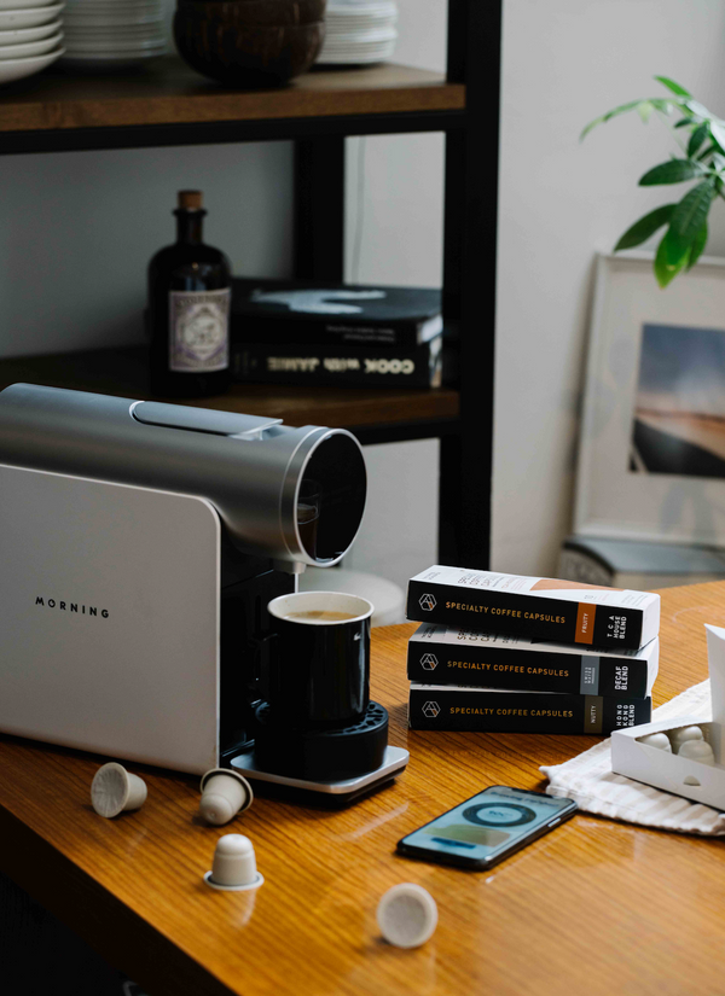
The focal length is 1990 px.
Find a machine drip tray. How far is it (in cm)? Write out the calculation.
Pixel: (326, 787)
Edge pixels: (232, 767), (404, 769)
Span in the image = sqrt((404 - 232)^2 + (769 - 767)^2) = 172 px
Real span ≈ 11.4 cm
Distance = focal length * real span / span in the image = 1990 * 11.4 / 172 = 131.9 cm
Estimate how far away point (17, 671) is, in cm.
140.9
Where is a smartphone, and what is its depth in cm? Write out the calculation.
Pixel: (487, 827)
Edge pixels: (399, 852), (574, 802)
Span in the image = sqrt((574 - 399)^2 + (852 - 802)^2) = 182 px
Real span ≈ 11.7 cm
Distance = focal length * real span / span in the image = 1990 * 11.7 / 182 = 127.9 cm
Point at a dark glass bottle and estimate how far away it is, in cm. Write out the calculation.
Pixel: (190, 312)
Edge pixels: (190, 191), (190, 396)
Span in the image = 396 - 191 = 205 px
Real span ≈ 21.4 cm
Distance = focal length * real span / span in the image = 1990 * 21.4 / 205 = 207.7 cm
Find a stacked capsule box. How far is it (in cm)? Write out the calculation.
Pixel: (528, 654)
Edge pixels: (410, 645), (656, 662)
Span in the image = sqrt((656 - 410)^2 + (662 - 645)^2) = 247 px
Real span ≈ 17.5 cm
Distance = focal length * real span / span in the image = 1990 * 17.5 / 247 = 141.0 cm
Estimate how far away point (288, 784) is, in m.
1.317
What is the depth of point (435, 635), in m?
1.433
